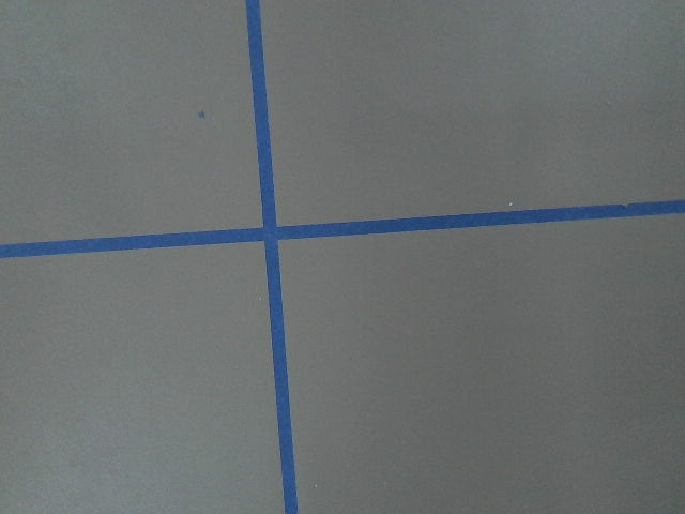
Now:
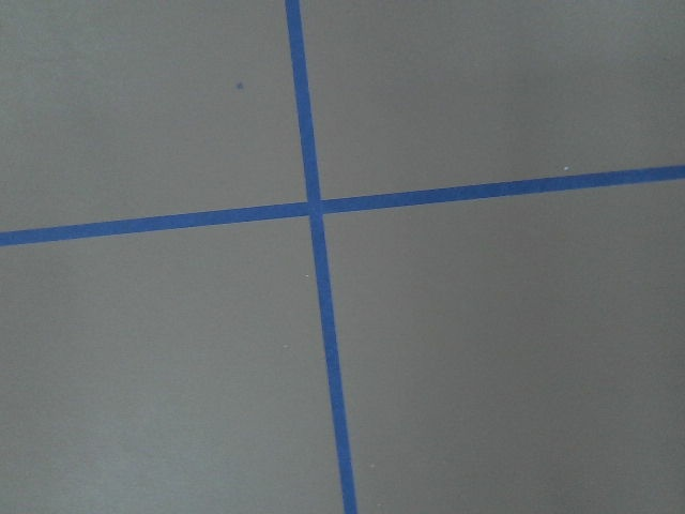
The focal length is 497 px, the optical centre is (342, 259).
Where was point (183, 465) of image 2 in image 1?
[63, 491]
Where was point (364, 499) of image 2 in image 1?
out of view
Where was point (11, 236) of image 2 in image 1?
out of view
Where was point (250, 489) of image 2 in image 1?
out of view
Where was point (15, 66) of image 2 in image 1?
out of view
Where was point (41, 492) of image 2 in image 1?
out of view
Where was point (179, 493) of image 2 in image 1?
out of view
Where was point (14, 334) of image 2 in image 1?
out of view
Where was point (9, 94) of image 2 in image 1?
out of view
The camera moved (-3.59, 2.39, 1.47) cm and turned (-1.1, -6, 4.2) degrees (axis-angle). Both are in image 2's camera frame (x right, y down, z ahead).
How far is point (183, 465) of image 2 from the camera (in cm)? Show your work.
In image 1: (63, 491)
Lens distortion: small
Without the rotation = (63, 491) rotated by (1.1, 6, -4.2) degrees = (146, 485)
Shift in x = 146 - 183 = -37 px
Pixels from centre = 146 - 342 = -196 px
Depth = (focal length × move right - pixels from centre × move ahead) / shift = (497 × (-3.59) - (-196) × 1.47) / (-37) = (-1784.23 - (-288.12)) / (-37) = -1496.11 / (-37) = 40.4 cm
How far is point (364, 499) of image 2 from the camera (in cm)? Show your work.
In image 1: out of view, so can't triangulate
Estimated depth ≈ 38.4 cm
